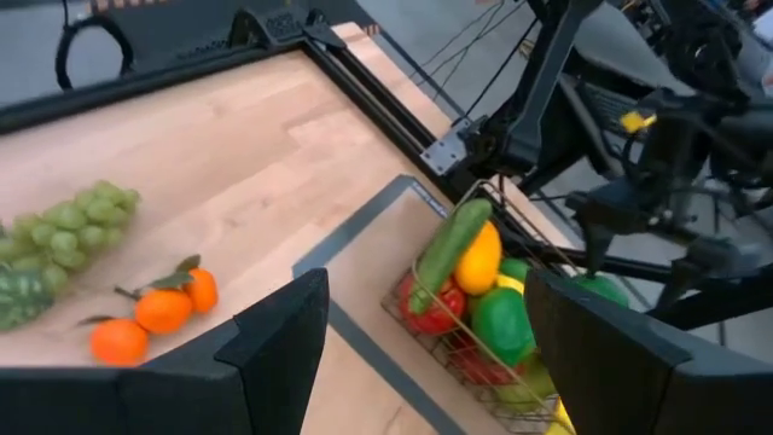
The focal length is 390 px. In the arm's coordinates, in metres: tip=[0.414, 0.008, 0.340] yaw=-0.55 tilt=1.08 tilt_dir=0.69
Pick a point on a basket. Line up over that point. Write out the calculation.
Basket: pixel (509, 392)
Going straight down, the gripper lands: below the image
Offset right in the image: about 0.322 m
Offset up in the image: about 0.065 m
Image right, in the arm's axes = (cos(yaw), sin(yaw)) = (cos(-0.55), sin(-0.55)) = (0.853, -0.523)
Image up, in the arm's axes = (-sin(yaw), cos(yaw)) = (0.523, 0.853)
Move = offset right * image right + offset up * image up = 0.322 * (0.853, -0.523) + 0.065 * (0.523, 0.853) = (0.309, -0.113) m
Goal = tip + move = (0.414, 0.008) + (0.309, -0.113) = (0.723, -0.105) m
Distance to move = sqrt(0.309^2 + (-0.113)^2) = 0.329 m
Lined up to begin with (within 0.02 m)? 0.329 >= 0.02, so no
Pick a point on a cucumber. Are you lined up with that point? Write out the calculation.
Cucumber: pixel (457, 233)
Going straight down, the gripper lands: below the image
Offset right in the image: about 0.198 m
Offset up in the image: about 0.208 m
Image right, in the arm's axes = (cos(yaw), sin(yaw)) = (cos(-0.55), sin(-0.55)) = (0.853, -0.523)
Image up, in the arm's axes = (-sin(yaw), cos(yaw)) = (0.523, 0.853)
Move = offset right * image right + offset up * image up = 0.198 * (0.853, -0.523) + 0.208 * (0.523, 0.853) = (0.278, 0.074) m
Goal = tip + move = (0.414, 0.008) + (0.278, 0.074) = (0.692, 0.082) m
Distance to move = sqrt(0.278^2 + 0.074^2) = 0.288 m
Lined up (within 0.02 m)? 0.288 >= 0.02, so no
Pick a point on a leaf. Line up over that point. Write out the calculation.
Leaf: pixel (191, 261)
Going straight down, the gripper lands: below the image
Offset right in the image: about -0.056 m
Offset up in the image: about 0.144 m
Image right, in the arm's axes = (cos(yaw), sin(yaw)) = (cos(-0.55), sin(-0.55)) = (0.853, -0.523)
Image up, in the arm's axes = (-sin(yaw), cos(yaw)) = (0.523, 0.853)
Move = offset right * image right + offset up * image up = -0.056 * (0.853, -0.523) + 0.144 * (0.523, 0.853) = (0.028, 0.152) m
Goal = tip + move = (0.414, 0.008) + (0.028, 0.152) = (0.442, 0.160) m
Distance to move = sqrt(0.028^2 + 0.152^2) = 0.155 m
Lined up to begin with (within 0.02 m)? 0.155 >= 0.02, so no
